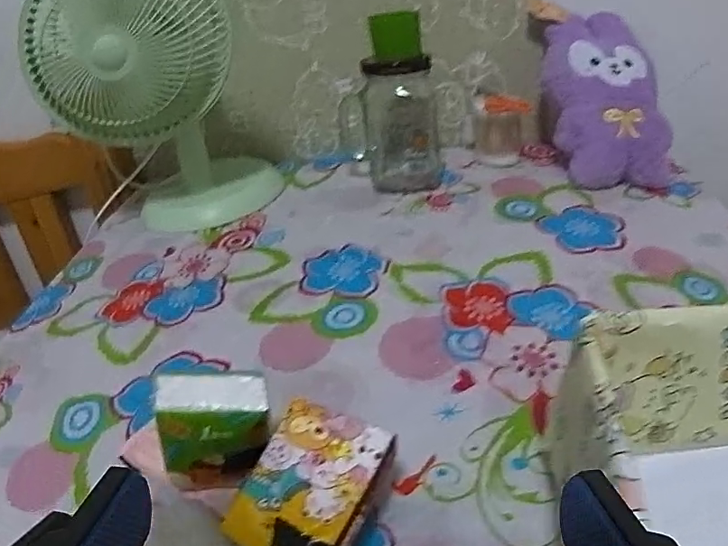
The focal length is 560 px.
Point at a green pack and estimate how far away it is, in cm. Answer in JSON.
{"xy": [210, 427], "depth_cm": 24.4}
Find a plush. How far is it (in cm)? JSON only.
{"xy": [607, 103], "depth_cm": 50.3}
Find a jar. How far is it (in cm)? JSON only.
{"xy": [404, 130], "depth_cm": 53.0}
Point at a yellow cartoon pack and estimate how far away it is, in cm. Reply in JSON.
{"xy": [309, 485], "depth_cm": 22.6}
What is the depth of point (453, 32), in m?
0.591
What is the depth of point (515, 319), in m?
0.380
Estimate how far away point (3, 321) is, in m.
0.880
